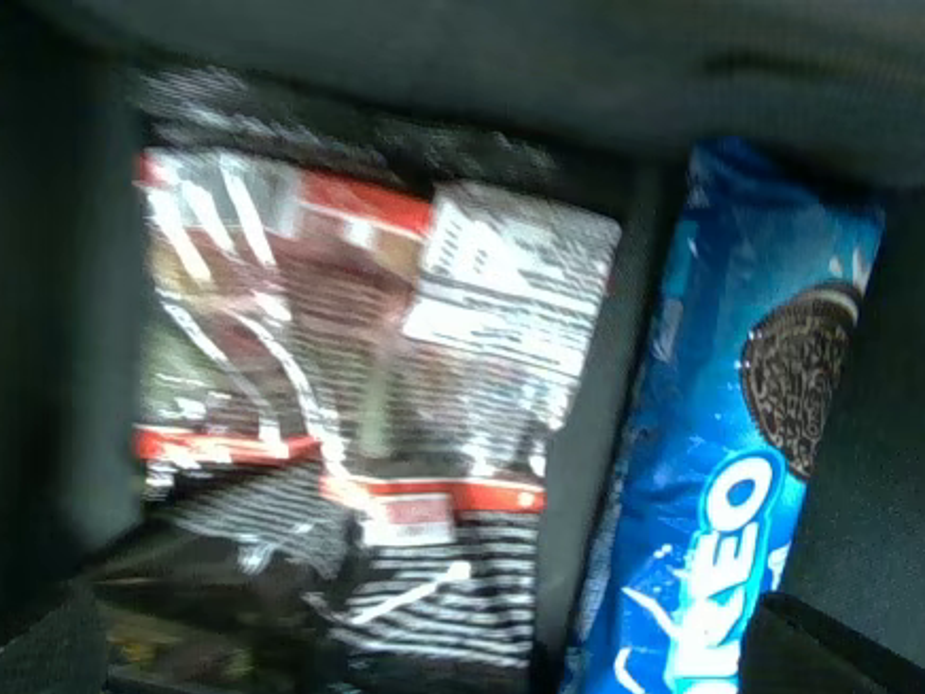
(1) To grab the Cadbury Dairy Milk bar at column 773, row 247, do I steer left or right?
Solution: Right.
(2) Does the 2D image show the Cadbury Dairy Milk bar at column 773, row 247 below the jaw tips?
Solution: No.
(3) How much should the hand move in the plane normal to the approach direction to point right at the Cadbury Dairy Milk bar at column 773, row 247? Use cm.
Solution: Right 7.4 centimeters, up 3.5 centimeters.
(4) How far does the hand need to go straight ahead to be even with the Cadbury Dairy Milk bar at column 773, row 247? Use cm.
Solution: 7.0 centimeters.
